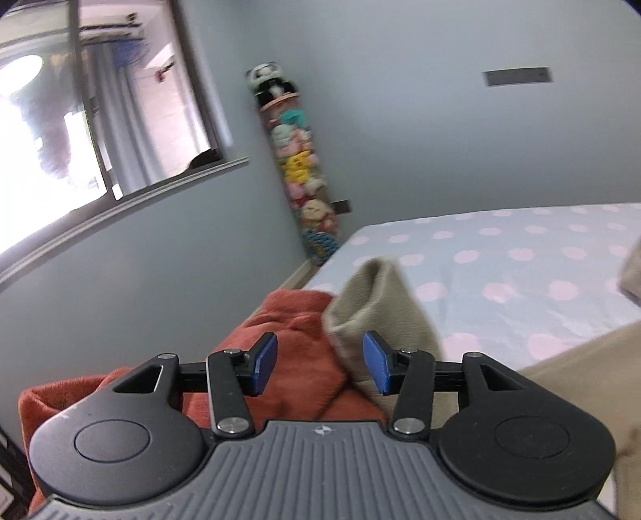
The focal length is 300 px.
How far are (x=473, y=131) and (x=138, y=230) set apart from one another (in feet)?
5.961

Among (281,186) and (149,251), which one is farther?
(281,186)

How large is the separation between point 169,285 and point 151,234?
0.254m

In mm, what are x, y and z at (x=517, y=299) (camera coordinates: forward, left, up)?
(506, -399, -72)

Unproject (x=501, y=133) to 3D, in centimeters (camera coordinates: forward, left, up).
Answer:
(132.6, -102.0, 74.1)

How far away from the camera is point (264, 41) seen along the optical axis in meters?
1.644

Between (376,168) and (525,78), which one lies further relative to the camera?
(376,168)

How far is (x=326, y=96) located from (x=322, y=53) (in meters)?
0.309

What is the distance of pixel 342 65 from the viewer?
5.110ft

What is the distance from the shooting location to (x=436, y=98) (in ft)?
4.663

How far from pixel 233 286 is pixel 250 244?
278 millimetres

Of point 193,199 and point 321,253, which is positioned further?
point 321,253

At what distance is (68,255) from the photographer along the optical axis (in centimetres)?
87.0

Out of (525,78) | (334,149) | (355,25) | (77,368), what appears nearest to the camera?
(77,368)

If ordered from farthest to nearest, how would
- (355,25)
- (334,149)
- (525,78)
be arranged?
1. (334,149)
2. (355,25)
3. (525,78)

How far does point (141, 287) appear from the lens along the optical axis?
114.9 cm

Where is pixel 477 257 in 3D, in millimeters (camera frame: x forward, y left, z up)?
(705, -413, 18)

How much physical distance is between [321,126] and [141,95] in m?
1.225

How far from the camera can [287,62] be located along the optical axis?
1678 mm

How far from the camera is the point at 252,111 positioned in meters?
1.736

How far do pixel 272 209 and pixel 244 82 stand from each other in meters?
0.911

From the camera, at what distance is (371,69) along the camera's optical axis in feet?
4.925

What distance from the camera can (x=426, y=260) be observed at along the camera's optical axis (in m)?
0.784
